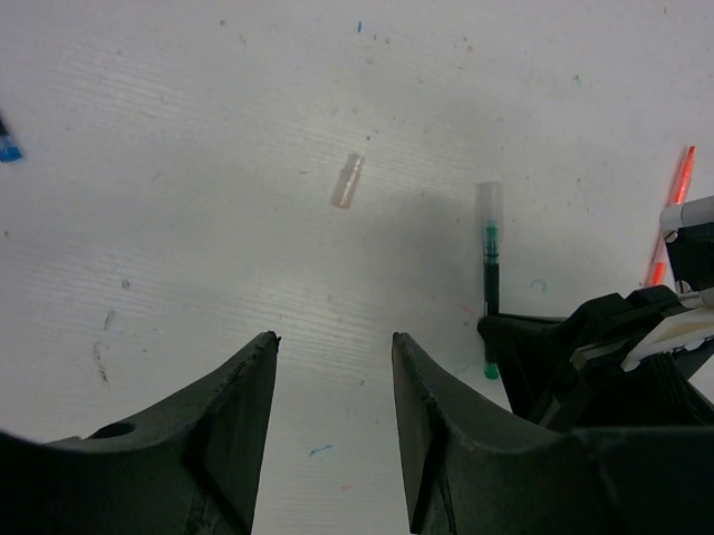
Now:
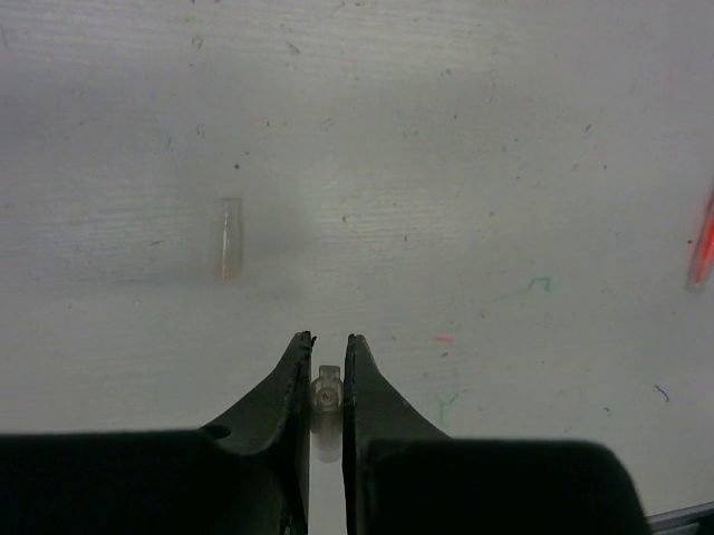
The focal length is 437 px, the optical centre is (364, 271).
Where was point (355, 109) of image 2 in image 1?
[444, 126]
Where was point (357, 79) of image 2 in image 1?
[449, 109]
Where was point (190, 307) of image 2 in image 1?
[306, 227]
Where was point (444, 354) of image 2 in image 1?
[466, 324]
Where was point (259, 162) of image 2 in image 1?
[381, 141]
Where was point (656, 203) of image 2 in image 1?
[618, 246]
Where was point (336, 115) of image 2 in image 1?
[432, 126]
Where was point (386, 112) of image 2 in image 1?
[461, 133]
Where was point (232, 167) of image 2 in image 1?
[364, 139]
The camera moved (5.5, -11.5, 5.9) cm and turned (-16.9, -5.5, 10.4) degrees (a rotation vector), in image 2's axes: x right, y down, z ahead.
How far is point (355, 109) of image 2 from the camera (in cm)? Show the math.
In image 1: (444, 126)
Lens distortion: small
Corrected for the turn = (444, 126) rotated by (16.9, 5.5, -10.4) degrees = (460, -63)
Parallax in y = -63 - 109 = -172 px
Pixels from centre = -63 - 271 = -334 px
Depth = (focal length × move down - pixels from centre × move ahead) / parallax = (437 × (-11.5) - (-334) × 5.9) / (-172) = (-5025.5 - (-1970.6)) / (-172) = -3054.9 / (-172) = 17.8 cm
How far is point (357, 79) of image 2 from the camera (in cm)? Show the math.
In image 1: (449, 109)
Lens distortion: small
Corrected for the turn = (449, 109) rotated by (16.9, 5.5, -10.4) degrees = (463, -88)
Parallax in y = -88 - 79 = -167 px
Pixels from centre = -88 - 271 = -359 px
Depth = (focal length × move down - pixels from centre × move ahead) / parallax = (437 × (-11.5) - (-359) × 5.9) / (-167) = (-5025.5 - (-2118.1)) / (-167) = -2907.4 / (-167) = 17.4 cm
